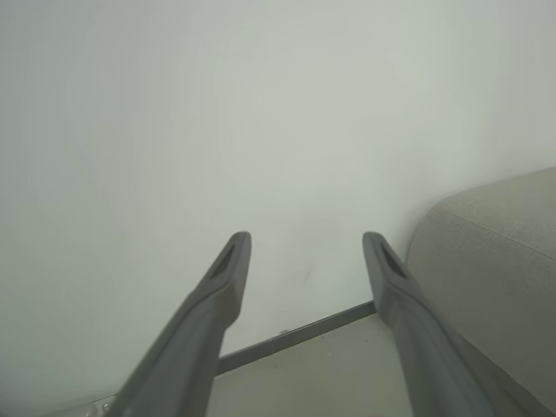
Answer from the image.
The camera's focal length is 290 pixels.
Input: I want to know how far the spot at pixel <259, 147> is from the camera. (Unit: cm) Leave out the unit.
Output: 47
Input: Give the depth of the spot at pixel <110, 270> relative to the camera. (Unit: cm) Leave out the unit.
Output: 48
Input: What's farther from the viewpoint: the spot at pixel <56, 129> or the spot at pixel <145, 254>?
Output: spot at pixel <145, 254>
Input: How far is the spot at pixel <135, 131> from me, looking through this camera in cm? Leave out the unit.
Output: 41
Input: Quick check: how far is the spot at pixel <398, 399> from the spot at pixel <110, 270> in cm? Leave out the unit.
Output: 57
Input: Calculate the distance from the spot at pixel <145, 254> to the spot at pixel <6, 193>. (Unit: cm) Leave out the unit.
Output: 19
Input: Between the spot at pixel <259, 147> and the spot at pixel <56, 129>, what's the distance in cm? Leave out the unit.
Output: 27
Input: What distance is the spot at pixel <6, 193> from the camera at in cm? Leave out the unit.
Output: 39
